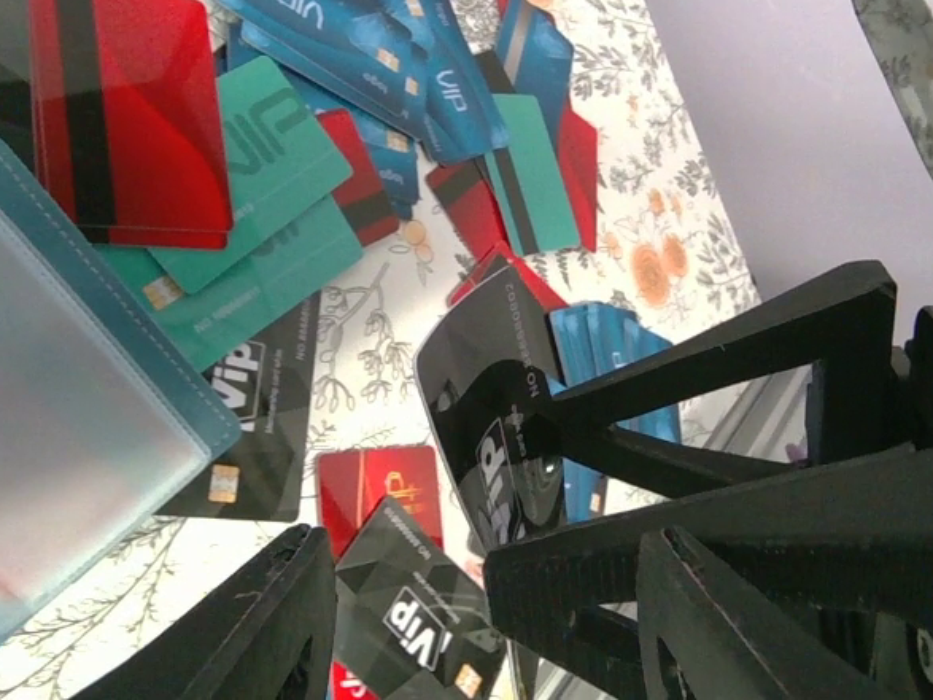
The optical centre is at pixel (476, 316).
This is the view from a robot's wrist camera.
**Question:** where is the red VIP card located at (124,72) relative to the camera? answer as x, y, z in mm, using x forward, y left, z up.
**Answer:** (216, 112, 77)

